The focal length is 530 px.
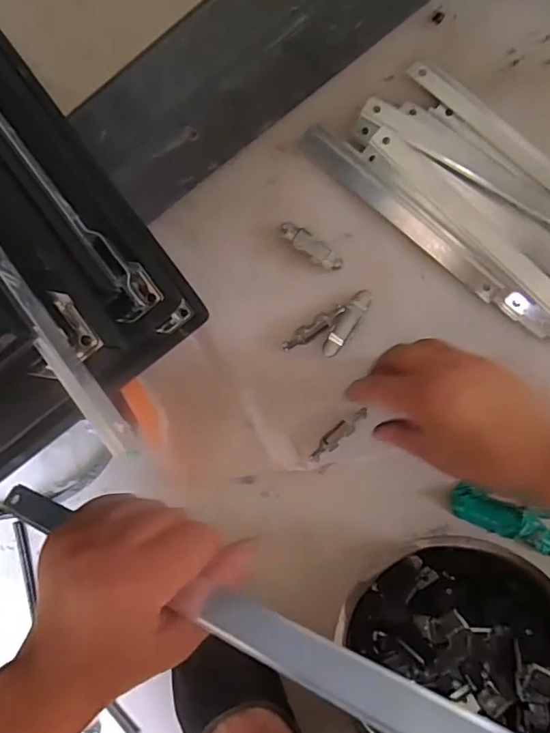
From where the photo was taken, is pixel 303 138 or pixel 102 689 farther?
pixel 303 138

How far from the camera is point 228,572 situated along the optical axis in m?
0.260

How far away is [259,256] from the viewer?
440mm

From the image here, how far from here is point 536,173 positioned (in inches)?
16.44

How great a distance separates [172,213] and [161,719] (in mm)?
455

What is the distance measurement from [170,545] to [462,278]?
0.303m

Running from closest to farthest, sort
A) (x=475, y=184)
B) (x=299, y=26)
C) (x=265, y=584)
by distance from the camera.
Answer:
(x=299, y=26), (x=475, y=184), (x=265, y=584)

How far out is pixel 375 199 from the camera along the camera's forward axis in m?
0.430

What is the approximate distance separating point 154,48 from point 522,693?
0.532 meters

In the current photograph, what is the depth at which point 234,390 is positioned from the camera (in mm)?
447

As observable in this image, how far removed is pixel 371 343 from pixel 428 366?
3.92 inches

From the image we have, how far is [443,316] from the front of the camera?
1.390 feet

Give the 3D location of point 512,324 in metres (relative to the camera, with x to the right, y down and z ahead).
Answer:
(0.188, -0.033, 0.420)

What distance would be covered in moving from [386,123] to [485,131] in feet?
0.263

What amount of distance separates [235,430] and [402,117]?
28.8cm

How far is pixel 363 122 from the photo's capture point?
0.422 metres

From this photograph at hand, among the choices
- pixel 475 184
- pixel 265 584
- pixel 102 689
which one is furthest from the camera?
pixel 265 584

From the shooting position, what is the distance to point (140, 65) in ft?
1.163

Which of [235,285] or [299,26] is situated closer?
[299,26]

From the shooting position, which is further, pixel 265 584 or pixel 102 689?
pixel 265 584

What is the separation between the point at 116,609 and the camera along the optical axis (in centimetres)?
24.1

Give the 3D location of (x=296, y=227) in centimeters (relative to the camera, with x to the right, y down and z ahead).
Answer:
(1.8, -11.5, 43.7)

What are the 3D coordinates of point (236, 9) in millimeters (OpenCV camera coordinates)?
(-25, -231, 343)
